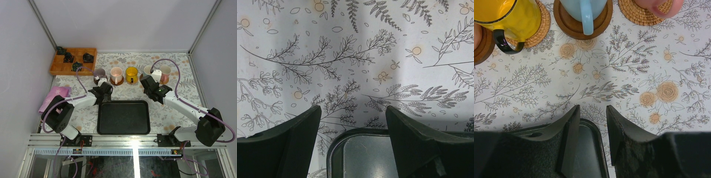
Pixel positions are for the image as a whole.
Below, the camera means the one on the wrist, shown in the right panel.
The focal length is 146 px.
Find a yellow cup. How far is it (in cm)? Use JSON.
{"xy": [511, 16], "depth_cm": 18.9}
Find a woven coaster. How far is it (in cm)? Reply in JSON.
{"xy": [637, 11], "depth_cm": 26.5}
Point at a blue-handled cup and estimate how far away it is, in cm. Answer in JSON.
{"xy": [583, 8], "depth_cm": 17.0}
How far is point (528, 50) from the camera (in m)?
0.276
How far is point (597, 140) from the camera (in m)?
0.266
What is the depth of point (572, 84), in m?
0.275
